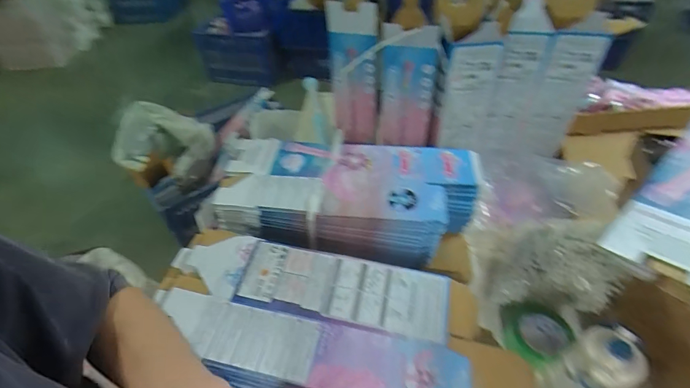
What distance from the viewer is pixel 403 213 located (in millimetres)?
636

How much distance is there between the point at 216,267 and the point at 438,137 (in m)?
0.636

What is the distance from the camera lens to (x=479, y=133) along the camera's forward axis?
933mm

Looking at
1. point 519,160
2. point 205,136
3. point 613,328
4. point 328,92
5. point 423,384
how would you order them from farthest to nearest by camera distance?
point 205,136, point 328,92, point 519,160, point 613,328, point 423,384

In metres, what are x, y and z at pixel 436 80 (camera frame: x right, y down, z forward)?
(0.214, -0.268, 0.835)

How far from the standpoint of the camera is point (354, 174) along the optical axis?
0.688 metres

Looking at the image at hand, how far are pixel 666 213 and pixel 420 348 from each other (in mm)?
321

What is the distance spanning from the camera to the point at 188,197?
61.38 inches

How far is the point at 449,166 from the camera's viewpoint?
70.6 centimetres

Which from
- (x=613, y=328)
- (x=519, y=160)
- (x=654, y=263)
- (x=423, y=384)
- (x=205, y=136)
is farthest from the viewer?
(x=205, y=136)

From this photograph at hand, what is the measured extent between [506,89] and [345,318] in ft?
2.383

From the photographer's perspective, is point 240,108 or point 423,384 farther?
point 240,108

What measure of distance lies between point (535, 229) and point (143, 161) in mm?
1572

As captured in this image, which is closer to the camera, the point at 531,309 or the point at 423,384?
the point at 423,384

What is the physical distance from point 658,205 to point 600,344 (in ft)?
0.718

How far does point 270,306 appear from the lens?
502 millimetres

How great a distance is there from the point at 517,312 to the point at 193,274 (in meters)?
0.639

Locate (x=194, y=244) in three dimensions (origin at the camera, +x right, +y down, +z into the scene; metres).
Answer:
(-0.239, 0.081, 0.567)

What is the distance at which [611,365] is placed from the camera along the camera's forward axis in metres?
0.468

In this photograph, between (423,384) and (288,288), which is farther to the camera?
(288,288)

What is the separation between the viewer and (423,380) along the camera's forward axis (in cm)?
44.1

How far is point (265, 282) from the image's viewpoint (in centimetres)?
52.4

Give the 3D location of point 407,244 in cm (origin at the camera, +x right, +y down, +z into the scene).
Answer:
(11.3, 9.2, 64.3)
